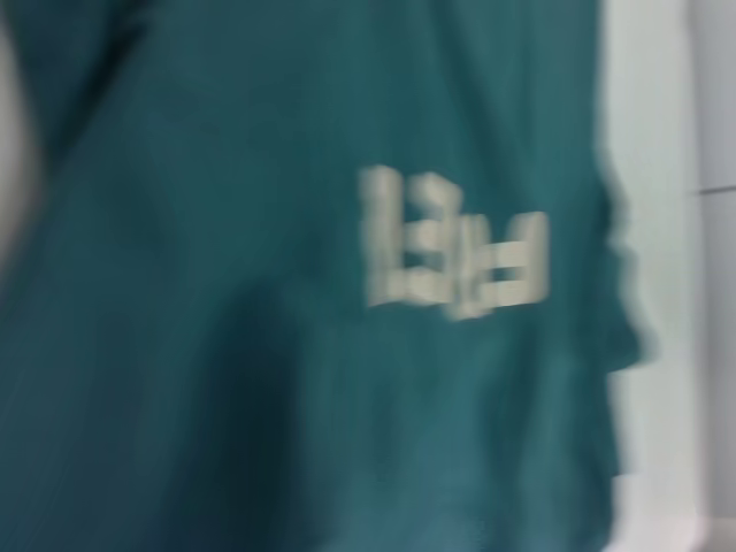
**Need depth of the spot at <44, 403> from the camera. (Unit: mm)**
The estimated depth of the spot at <44, 403> from the camera is 145 mm.

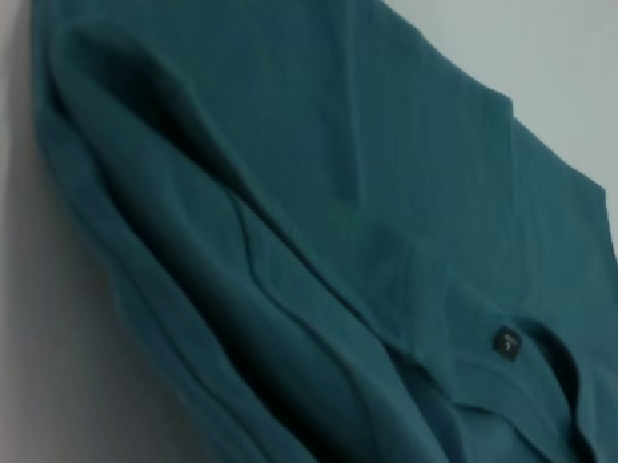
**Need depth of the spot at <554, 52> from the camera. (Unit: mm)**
The estimated depth of the spot at <554, 52> from the camera is 763 mm.

